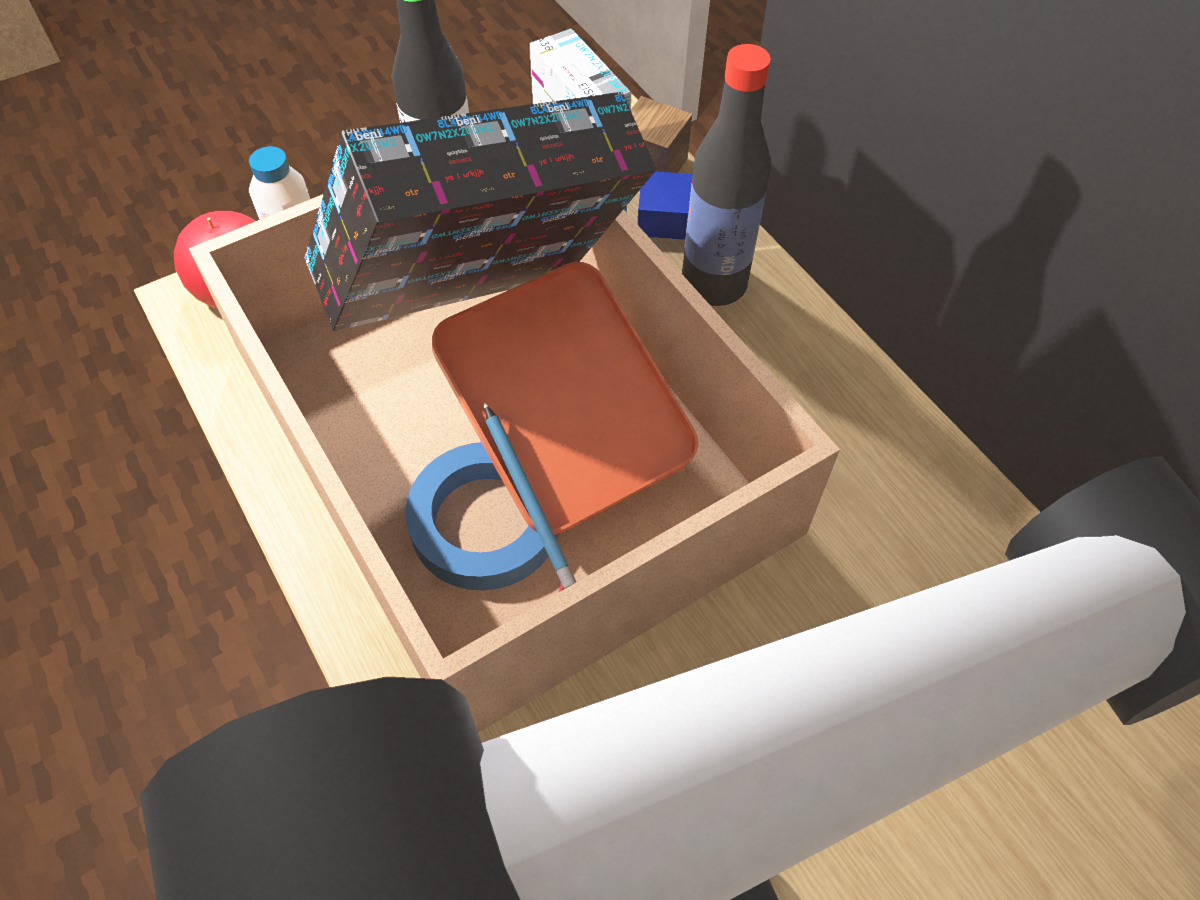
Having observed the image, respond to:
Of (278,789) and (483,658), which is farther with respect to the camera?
(483,658)

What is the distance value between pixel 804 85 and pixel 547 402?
559 millimetres

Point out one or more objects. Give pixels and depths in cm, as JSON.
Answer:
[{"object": "box", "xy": [469, 203], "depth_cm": 59.0}, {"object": "bottle", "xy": [729, 184], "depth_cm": 76.5}]

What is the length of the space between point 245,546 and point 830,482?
1281 mm

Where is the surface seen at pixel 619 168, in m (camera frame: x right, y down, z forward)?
(0.013, -0.181, 0.642)

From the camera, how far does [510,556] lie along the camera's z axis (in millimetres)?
719

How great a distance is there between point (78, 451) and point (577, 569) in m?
1.49

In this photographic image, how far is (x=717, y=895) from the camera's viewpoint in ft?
1.14

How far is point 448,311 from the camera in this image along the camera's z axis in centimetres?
87.2

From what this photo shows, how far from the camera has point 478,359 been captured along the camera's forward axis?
741 millimetres

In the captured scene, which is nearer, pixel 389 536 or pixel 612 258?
pixel 389 536

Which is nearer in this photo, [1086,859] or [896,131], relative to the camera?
[1086,859]

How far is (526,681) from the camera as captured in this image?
655mm

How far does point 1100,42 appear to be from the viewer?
75.4cm

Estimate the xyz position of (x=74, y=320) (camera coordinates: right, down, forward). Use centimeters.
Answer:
(-107.3, -26.5, 204.1)

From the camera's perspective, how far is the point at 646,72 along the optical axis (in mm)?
2388

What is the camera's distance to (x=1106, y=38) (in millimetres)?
748

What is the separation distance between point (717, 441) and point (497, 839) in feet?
1.73
